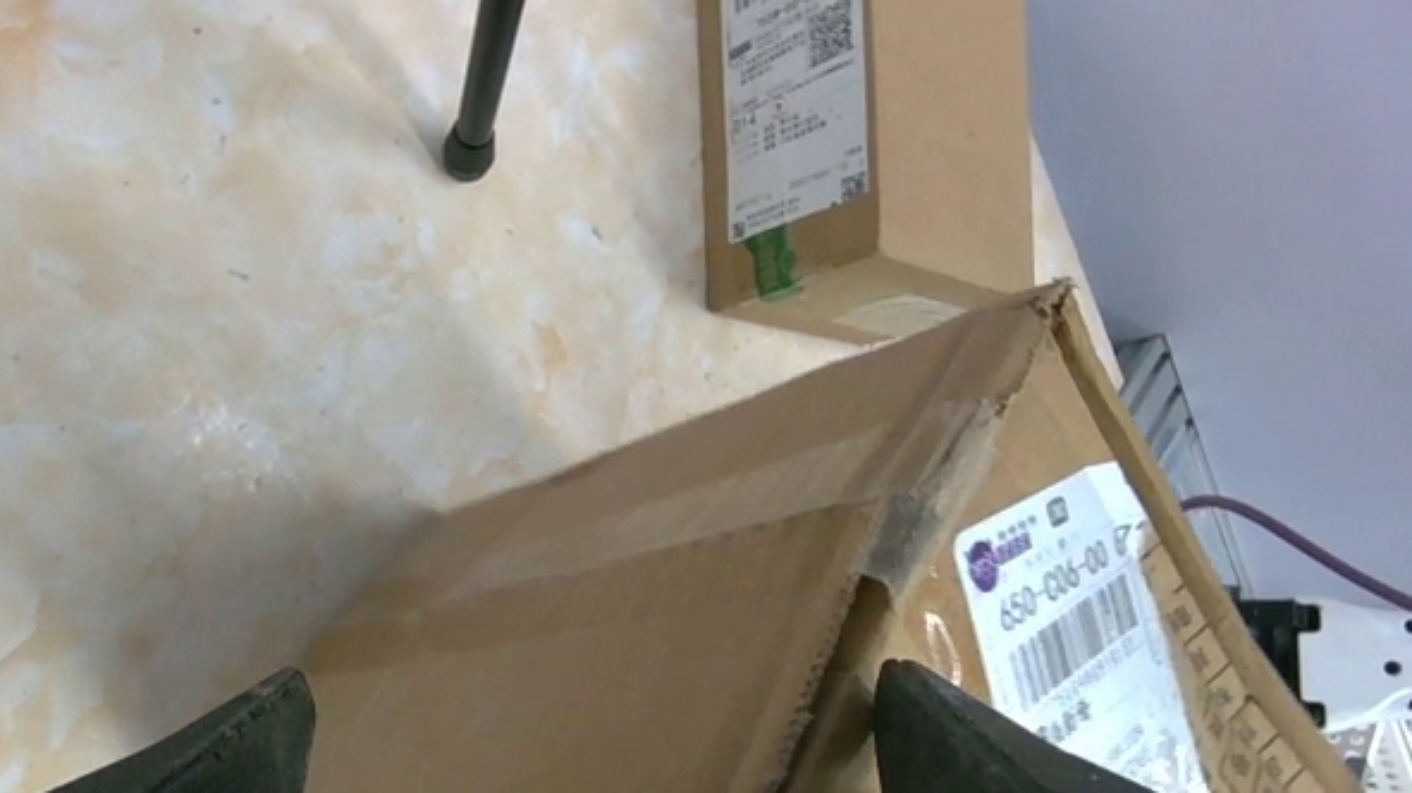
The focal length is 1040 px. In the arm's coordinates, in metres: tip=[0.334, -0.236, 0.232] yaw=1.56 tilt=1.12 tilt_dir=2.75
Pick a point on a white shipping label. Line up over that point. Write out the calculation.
White shipping label: at (794, 82)
Spot straight below the gripper: (181, 681)
Error right in the image ≈ 0.218 m
Error up in the image ≈ 0.248 m
Image right, in the arm's axes = (cos(yaw), sin(yaw)) = (cos(1.56), sin(1.56)) = (0.011, 1.000)
Image up, in the arm's axes = (-sin(yaw), cos(yaw)) = (-1.000, 0.011)
Move = error right × image right + error up × image up = 0.218 × (0.011, 1.000) + 0.248 × (-1.000, 0.011) = (-0.246, 0.221) m
Target = tip + move = (0.334, -0.236) + (-0.246, 0.221) = (0.088, -0.015) m
Length of the move = √((-0.246)² + 0.221²) = 0.331 m
Lined up before moving (within 0.02 m)? 0.331 ≥ 0.02, so no
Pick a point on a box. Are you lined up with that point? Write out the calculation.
Box: at (866, 75)
Spot straight below the gripper: (181, 681)
Error right in the image ≈ 0.220 m
Error up in the image ≈ 0.236 m
Image right, in the arm's axes = (cos(yaw), sin(yaw)) = (cos(1.56), sin(1.56)) = (0.011, 1.000)
Image up, in the arm's axes = (-sin(yaw), cos(yaw)) = (-1.000, 0.011)
Move = error right × image right + error up × image up = 0.220 × (0.011, 1.000) + 0.236 × (-1.000, 0.011) = (-0.234, 0.223) m
Target = tip + move = (0.334, -0.236) + (-0.234, 0.223) = (0.100, -0.013) m
Length of the move = √((-0.234)² + 0.223²) = 0.323 m
Lined up (within 0.02 m)? 0.323 ≥ 0.02, so no
